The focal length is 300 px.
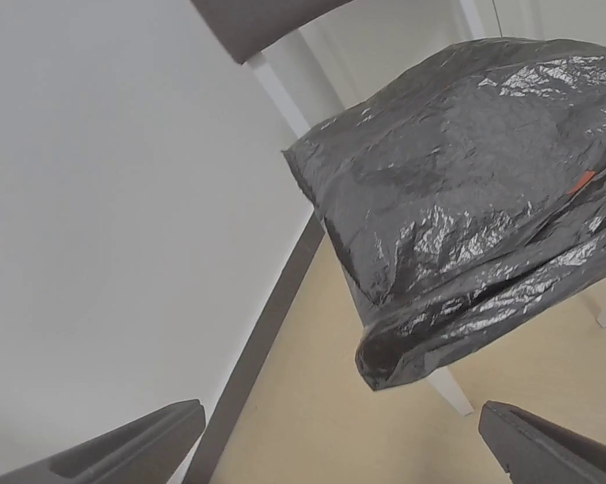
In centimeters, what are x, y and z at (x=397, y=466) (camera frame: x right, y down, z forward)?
(17.7, 44.5, 47.9)

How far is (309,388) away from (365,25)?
0.838 metres

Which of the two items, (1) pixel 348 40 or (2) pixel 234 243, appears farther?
(2) pixel 234 243

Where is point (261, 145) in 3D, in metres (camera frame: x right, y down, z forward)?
(-0.123, -0.279, 0.854)

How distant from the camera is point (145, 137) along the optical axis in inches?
24.20

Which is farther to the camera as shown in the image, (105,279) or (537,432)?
(105,279)

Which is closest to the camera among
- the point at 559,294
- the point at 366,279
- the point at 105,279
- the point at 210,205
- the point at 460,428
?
the point at 559,294

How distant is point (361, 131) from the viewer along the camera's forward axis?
0.352m

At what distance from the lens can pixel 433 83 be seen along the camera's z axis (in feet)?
1.126

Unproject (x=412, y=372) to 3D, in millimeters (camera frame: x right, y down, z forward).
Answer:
(61, 73, 151)

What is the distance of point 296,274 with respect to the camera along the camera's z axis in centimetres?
97.5

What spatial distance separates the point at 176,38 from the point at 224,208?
1.474 ft

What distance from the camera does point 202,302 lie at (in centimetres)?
73.6

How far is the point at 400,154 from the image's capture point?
25.9cm

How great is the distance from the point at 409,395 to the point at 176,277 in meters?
0.588

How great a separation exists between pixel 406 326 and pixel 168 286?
0.638 meters

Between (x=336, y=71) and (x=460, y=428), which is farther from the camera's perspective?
(x=336, y=71)

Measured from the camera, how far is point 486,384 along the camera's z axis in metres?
0.484

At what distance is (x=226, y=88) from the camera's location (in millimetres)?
752

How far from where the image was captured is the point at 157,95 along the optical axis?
0.623m

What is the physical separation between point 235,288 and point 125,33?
26.84 inches

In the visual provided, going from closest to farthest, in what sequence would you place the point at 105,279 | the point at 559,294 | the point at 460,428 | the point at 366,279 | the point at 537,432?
the point at 537,432 → the point at 559,294 → the point at 366,279 → the point at 460,428 → the point at 105,279

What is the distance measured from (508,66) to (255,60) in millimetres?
319
